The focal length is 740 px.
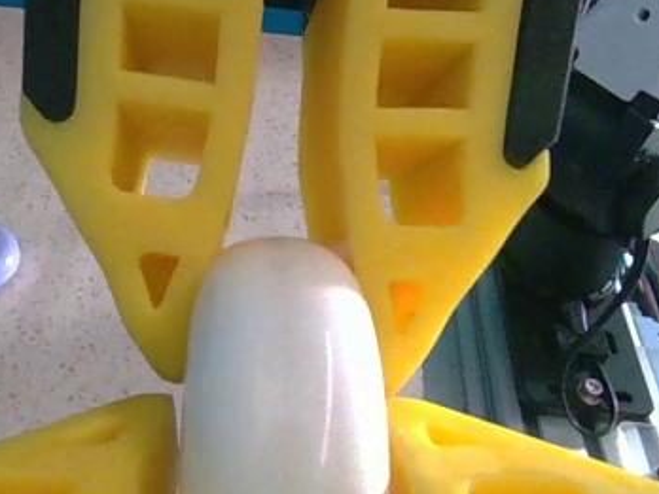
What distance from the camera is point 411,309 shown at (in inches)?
3.50

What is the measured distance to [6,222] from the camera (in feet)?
1.489

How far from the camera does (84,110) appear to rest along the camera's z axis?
76mm

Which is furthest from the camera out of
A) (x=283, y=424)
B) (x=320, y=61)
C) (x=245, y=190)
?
(x=245, y=190)

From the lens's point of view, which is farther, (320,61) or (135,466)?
(320,61)

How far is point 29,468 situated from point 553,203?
37.2cm

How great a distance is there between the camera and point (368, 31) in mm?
79

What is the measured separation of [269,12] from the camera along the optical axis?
68.0cm

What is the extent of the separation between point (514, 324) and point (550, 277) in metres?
0.034

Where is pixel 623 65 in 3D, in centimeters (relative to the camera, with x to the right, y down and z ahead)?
(13.8, -8.6, 35.0)

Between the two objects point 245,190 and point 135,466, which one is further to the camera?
point 245,190

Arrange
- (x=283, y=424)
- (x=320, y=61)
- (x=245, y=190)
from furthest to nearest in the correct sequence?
(x=245, y=190)
(x=320, y=61)
(x=283, y=424)

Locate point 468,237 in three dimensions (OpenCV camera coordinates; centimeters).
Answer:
(1.6, -0.1, 8.7)

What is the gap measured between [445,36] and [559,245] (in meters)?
0.356

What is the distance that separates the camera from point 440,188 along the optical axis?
91 mm

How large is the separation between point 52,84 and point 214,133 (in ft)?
0.060

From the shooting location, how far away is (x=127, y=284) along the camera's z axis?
82 mm

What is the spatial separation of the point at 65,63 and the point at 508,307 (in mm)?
397

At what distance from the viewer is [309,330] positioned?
0.235 feet

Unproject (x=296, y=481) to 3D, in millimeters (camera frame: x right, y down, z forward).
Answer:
(-3, 20, 64)

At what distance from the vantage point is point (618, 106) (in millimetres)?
356

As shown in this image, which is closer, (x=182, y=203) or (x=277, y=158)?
(x=182, y=203)
